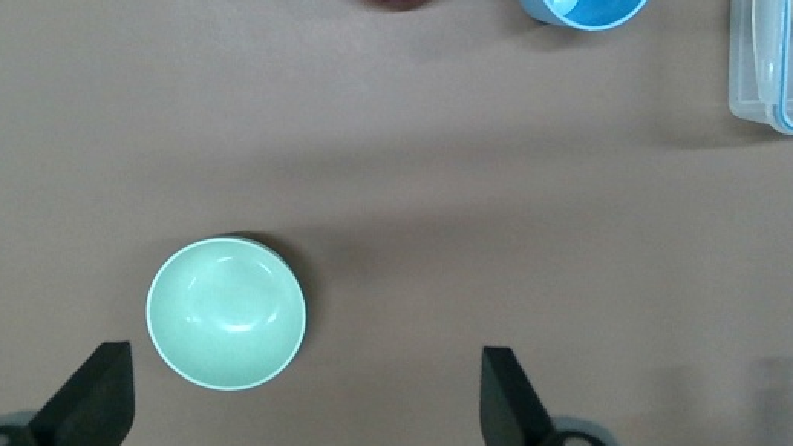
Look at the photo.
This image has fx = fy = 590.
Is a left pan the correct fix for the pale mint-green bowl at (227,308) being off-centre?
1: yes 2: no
1
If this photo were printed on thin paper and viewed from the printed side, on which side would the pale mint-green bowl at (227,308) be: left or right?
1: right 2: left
2
